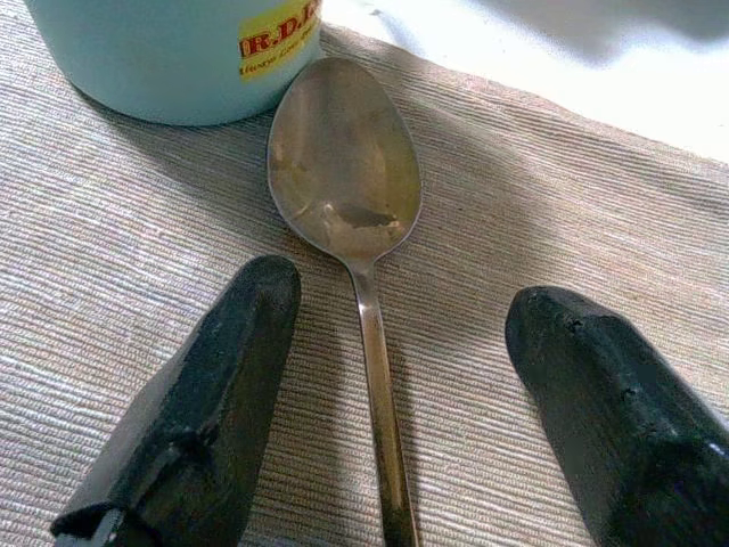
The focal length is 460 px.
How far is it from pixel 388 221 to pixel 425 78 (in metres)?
0.06

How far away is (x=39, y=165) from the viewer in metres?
0.11

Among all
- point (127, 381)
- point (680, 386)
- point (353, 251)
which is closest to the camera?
point (680, 386)

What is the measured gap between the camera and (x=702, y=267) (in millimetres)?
127

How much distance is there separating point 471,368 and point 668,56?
0.16 m

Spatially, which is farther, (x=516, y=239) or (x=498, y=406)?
(x=516, y=239)

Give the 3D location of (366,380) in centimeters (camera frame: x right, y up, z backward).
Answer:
(0.0, -2.4, -9.8)

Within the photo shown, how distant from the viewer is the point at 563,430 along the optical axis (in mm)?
84

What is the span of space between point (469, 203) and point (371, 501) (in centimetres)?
7.7

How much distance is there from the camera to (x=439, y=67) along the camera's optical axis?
14.8cm

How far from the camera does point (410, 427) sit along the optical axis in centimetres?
9.4

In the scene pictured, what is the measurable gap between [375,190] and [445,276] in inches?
1.07

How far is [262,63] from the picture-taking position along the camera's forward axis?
0.10 m

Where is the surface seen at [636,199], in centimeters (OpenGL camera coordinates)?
(8.0, 2.1, -13.5)

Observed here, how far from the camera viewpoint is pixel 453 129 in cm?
13.5

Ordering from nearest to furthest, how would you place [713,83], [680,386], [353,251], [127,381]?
[680,386]
[127,381]
[353,251]
[713,83]

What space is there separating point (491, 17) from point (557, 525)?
16.5 cm

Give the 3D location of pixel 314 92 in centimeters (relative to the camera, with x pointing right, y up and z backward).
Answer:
(-1.3, 4.6, -11.9)

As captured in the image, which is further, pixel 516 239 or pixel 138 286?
pixel 516 239

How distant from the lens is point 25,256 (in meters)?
0.10

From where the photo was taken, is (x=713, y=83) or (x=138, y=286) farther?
(x=713, y=83)

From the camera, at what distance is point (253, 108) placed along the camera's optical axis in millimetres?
117

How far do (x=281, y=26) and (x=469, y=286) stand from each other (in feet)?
0.24
